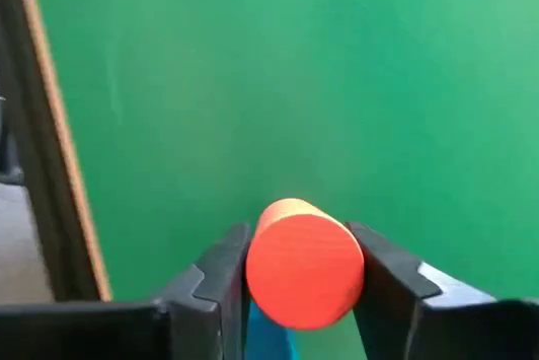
required jaw opening for the orange cylinder block (cm) ... 3.0
measured distance the orange cylinder block at x=305, y=264 to the raised frame rail at x=51, y=147 (cm) ... 13.1
